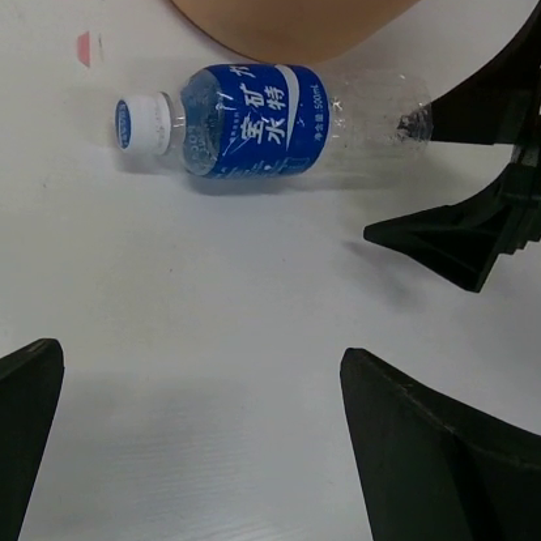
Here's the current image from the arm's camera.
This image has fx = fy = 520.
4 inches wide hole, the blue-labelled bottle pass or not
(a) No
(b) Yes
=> (b) Yes
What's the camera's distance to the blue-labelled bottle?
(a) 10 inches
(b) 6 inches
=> (a) 10 inches
